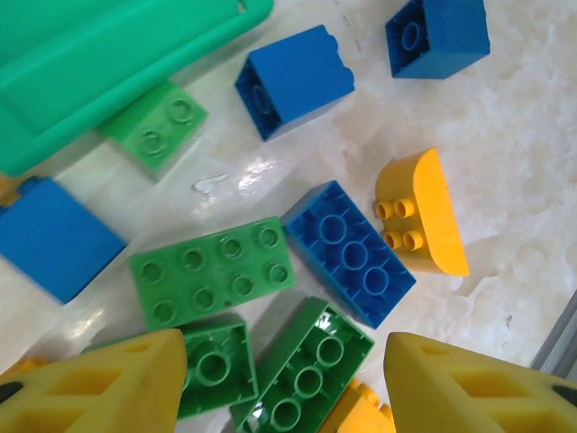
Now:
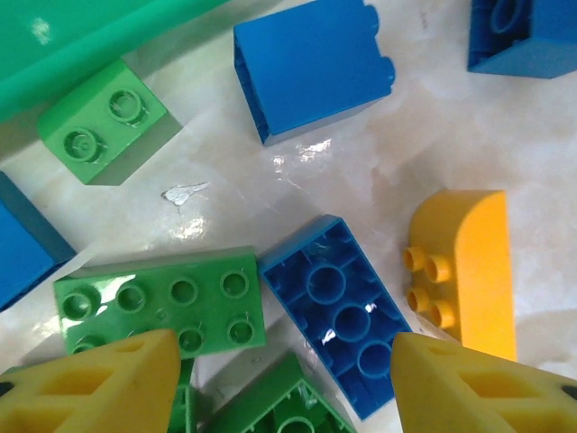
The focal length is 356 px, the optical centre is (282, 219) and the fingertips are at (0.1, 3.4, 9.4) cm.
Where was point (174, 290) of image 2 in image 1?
[226, 248]
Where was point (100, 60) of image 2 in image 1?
[156, 82]
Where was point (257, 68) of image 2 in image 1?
[269, 78]
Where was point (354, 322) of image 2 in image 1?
[356, 256]
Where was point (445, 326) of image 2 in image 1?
[418, 246]
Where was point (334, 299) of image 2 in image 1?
[340, 240]
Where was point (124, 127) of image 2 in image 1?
[181, 126]
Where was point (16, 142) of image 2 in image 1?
[70, 157]
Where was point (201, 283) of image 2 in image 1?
[245, 240]
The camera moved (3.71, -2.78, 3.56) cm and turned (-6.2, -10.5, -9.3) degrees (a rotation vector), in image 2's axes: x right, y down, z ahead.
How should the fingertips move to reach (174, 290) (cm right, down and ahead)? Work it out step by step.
Same point in image 1: (226, 248)
Lens distortion: small
Without the rotation = (226, 248) rotated by (6.2, 10.5, 9.3) degrees = (291, 205)
Parallax in x = 291 − 174 = 117 px
Pixels from centre = 291 − 282 = 9 px
Depth = (focal length × move right − pixels from centre × move ahead) ÷ parallax = (356 × 3.71 − 9 × 3.56) ÷ 117 = (1320.76 − 32.04) ÷ 117 = 1288.72 ÷ 117 = 11.0 cm
Right of the camera = (x − centre x) × depth ÷ focal length = (174 − 282) × 11.0 ÷ 356 = -3.3 cm
Down from the camera = (y − centre y) × depth ÷ focal length = (290 − 219) × 11.0 ÷ 356 = 2.2 cm
Offset = (right, down, depth) − fingertips = (-3.3, 2.2, 11.0) − (0.1, 3.4, 9.4) = (-3.4, -1.2, 1.6) cm
Between the fingers? no
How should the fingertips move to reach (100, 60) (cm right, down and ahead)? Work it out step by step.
Same point in image 1: (156, 82)
Lens distortion: small
Without the rotation = (156, 82) rotated by (6.2, 10.5, 9.3) degrees = (248, 29)
Parallax in x = 248 − 100 = 148 px
Pixels from centre = 248 − 282 = -34 px
Depth = (focal length × move right − pixels from centre × move ahead) ÷ parallax = (356 × 3.71 − (-34) × 3.56) ÷ 148 = (1320.76 − (-121.04)) ÷ 148 = 1441.8 ÷ 148 = 9.7 cm
Right of the camera = (x − centre x) × depth ÷ focal length = (100 − 282) × 9.7 ÷ 356 = -5.0 cm
Down from the camera = (y − centre y) × depth ÷ focal length = (60 − 219) × 9.7 ÷ 356 = -4.3 cm
Offset = (right, down, depth) − fingertips = (-5.0, -4.3, 9.7) − (0.1, 3.4, 9.4) = (-5.1, -7.7, 0.3) cm
Between the fingers? no
